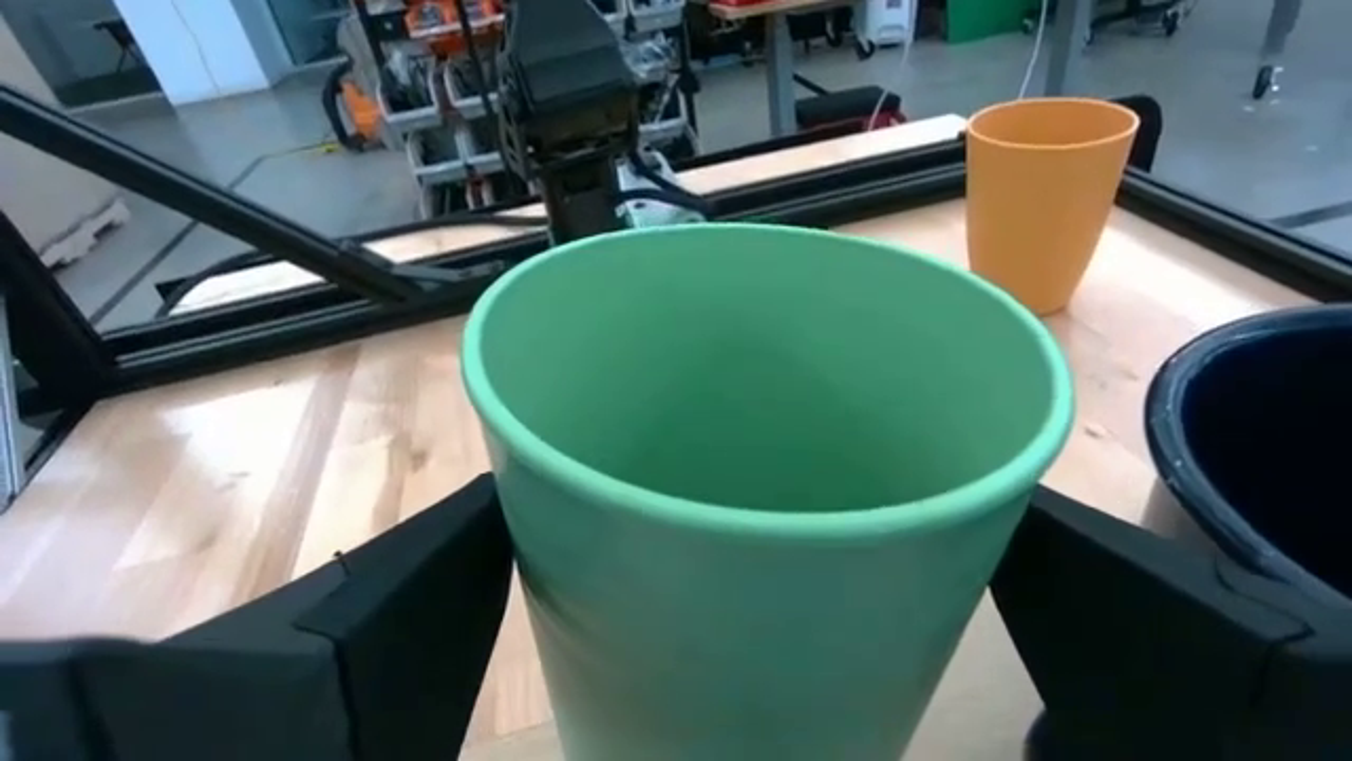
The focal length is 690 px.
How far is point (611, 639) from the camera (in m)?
0.075
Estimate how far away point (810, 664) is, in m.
0.070
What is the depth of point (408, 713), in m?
0.072
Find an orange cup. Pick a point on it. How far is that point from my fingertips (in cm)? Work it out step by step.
Where the fingertips would meet: pixel (744, 500), depth ~ 10.9 cm
Orange cup: pixel (1048, 191), depth ~ 33.4 cm
Forward = object depth - fingertip depth = 33.4 - 10.9 = 22.5 cm
Right of the fingertips ~ 17.2 cm
Down from the fingertips ~ -11.3 cm
Straight-line distance = sqrt(forward**2 + right**2 + down**2) = sqrt(22.5**2 + 17.2**2 + (-11.3)**2) = 30.5 cm
